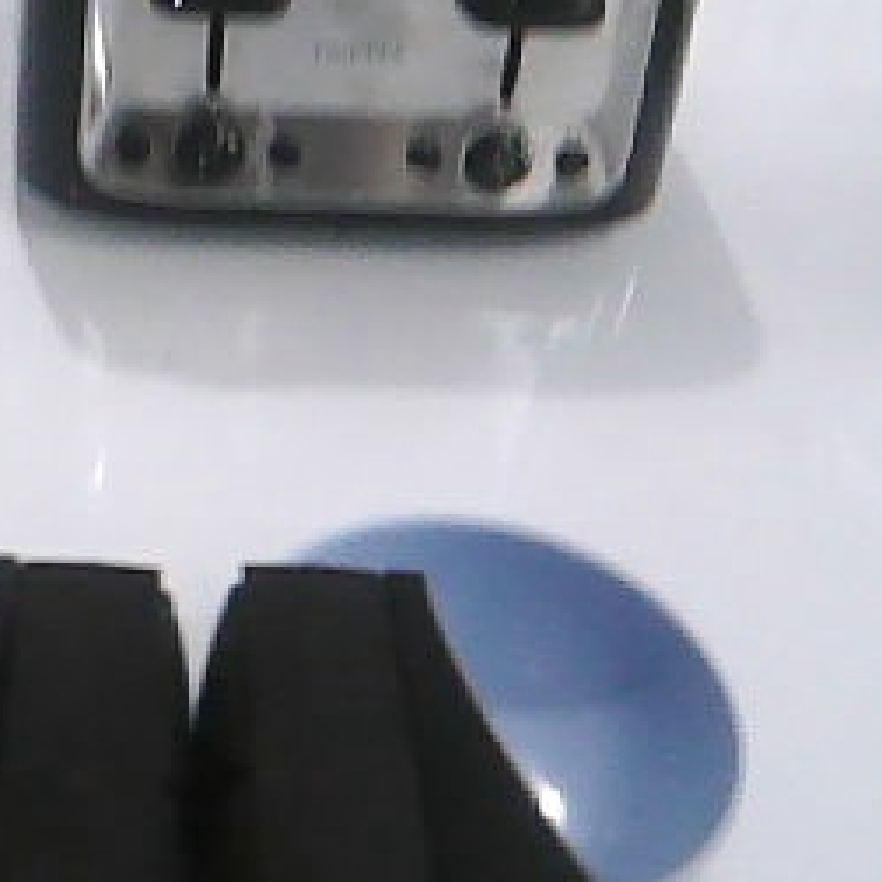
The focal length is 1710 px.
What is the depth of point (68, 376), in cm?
62.9
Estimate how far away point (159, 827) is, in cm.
8.7
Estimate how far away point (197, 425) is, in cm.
61.0
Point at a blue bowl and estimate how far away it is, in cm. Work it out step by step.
Position in the image: (600, 694)
Opposite edges: (430, 522), (711, 834)
Size in pixels = √((711 - 430)² + (834 - 522)²) = 420 px
True size ≈ 11.6 cm
Depth = focal length × true size / size in pixels = 1710 × 11.6 / 420 = 47.2 cm
